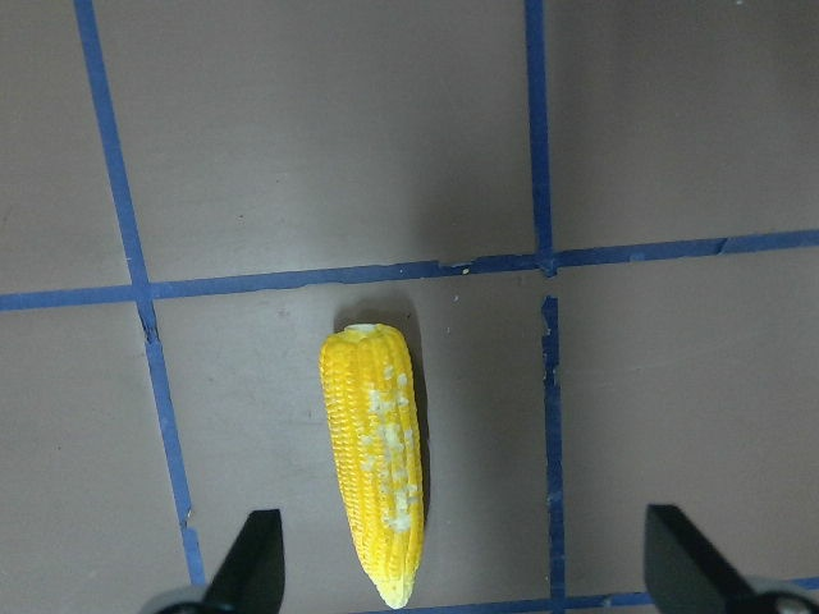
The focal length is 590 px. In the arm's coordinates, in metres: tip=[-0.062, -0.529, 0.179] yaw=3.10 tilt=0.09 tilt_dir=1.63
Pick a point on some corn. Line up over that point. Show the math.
Corn: pixel (365, 365)
Going straight down, the gripper lands at: (432, 335)
Offset right in the image ≈ -0.037 m
Offset up in the image ≈ -0.005 m
Image right, in the arm's axes = (cos(yaw), sin(yaw)) = (cos(3.10), sin(3.10)) = (-0.999, 0.042)
Image up, in the arm's axes = (-sin(yaw), cos(yaw)) = (-0.042, -0.999)
Move = offset right × image right + offset up × image up = -0.037 × (-0.999, 0.042) + (-0.005) × (-0.042, -0.999) = (0.037, 0.003) m
New position = tip + move = (-0.062, -0.529) + (0.037, 0.003) = (-0.025, -0.526) m
Distance to move = √(0.037² + 0.003²) = 0.037 m
Already lined up (within 0.02 m)? 0.037 ≥ 0.02, so no
